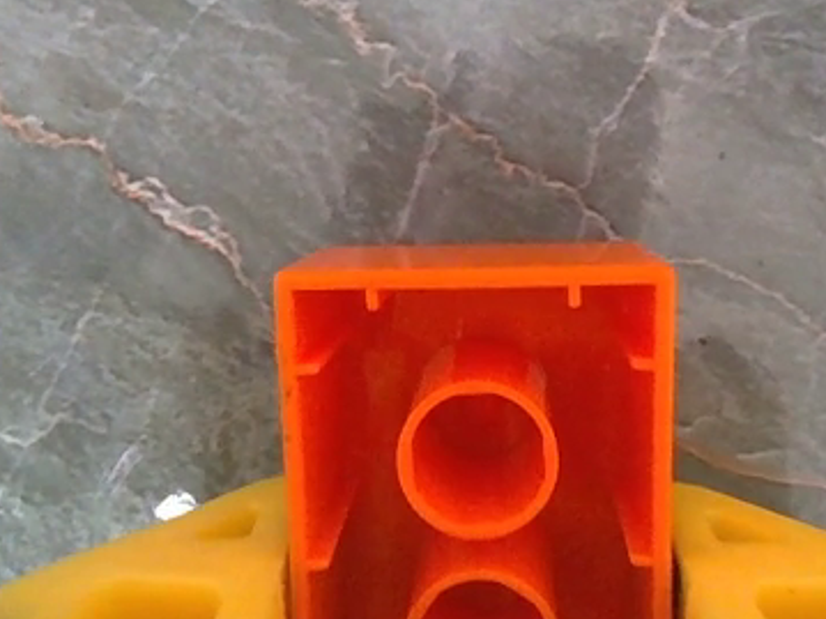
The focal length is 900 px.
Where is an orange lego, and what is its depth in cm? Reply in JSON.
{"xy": [477, 417], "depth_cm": 8.6}
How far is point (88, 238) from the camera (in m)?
0.10
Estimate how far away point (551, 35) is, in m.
0.09
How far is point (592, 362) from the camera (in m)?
0.09
